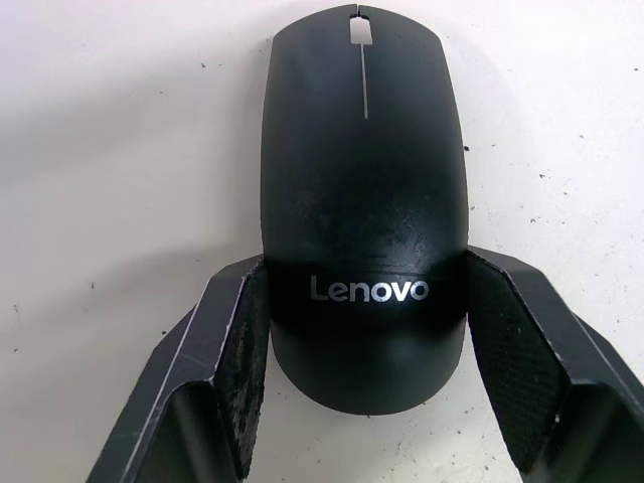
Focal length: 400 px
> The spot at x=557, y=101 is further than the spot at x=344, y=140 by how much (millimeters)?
46 millimetres, approximately.
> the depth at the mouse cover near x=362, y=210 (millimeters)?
87 millimetres.
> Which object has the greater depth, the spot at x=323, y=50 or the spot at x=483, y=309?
The spot at x=323, y=50, by depth.
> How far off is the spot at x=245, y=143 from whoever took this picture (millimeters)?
Around 124 millimetres.
